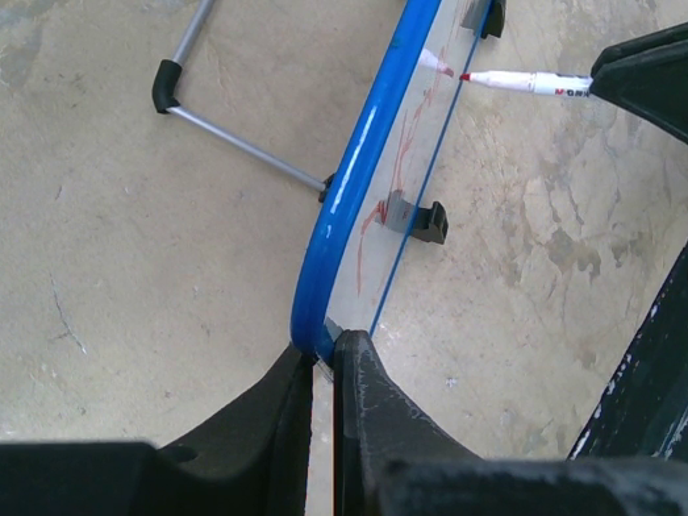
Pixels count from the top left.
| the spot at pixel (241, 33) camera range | 0.305 m |
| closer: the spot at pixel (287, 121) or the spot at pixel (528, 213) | the spot at pixel (287, 121) |
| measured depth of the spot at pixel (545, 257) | 0.366 m |
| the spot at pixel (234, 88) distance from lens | 0.300 m |
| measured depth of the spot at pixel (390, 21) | 0.341 m |
